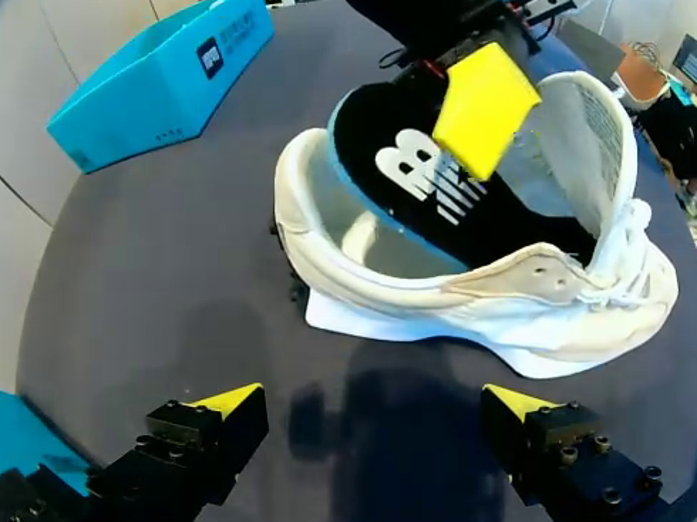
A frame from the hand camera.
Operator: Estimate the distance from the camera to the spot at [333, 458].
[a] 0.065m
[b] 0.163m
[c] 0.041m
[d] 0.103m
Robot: [b]
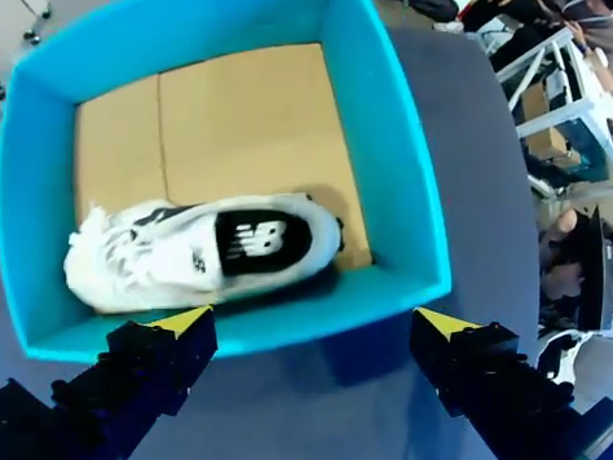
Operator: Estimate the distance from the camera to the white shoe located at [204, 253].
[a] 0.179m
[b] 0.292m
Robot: [a]
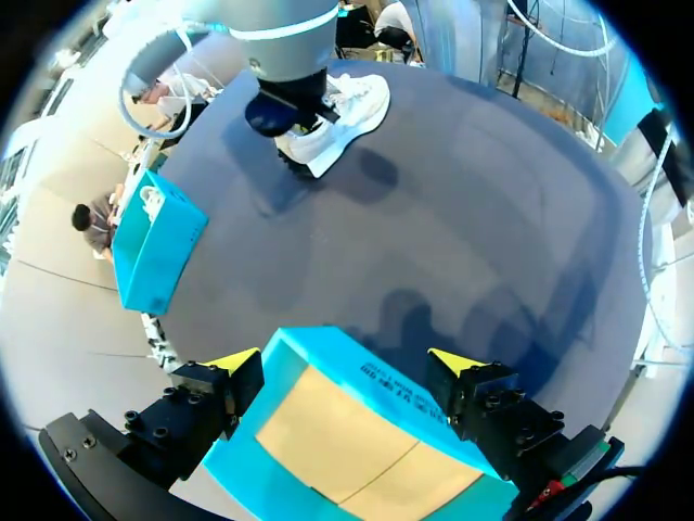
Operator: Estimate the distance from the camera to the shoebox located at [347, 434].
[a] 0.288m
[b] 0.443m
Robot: [a]
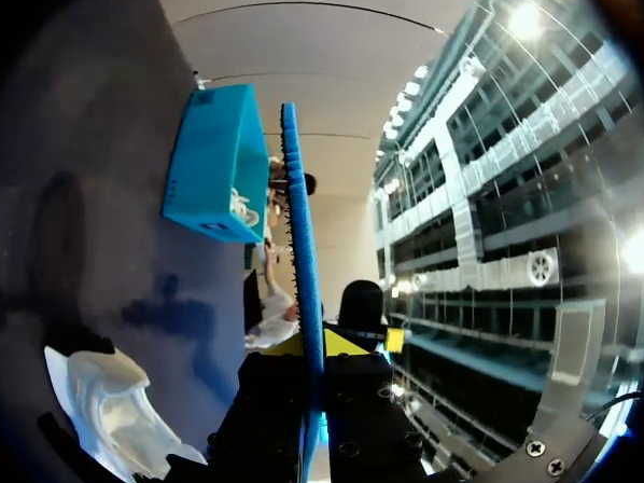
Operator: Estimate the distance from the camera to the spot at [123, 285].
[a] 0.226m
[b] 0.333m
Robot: [a]
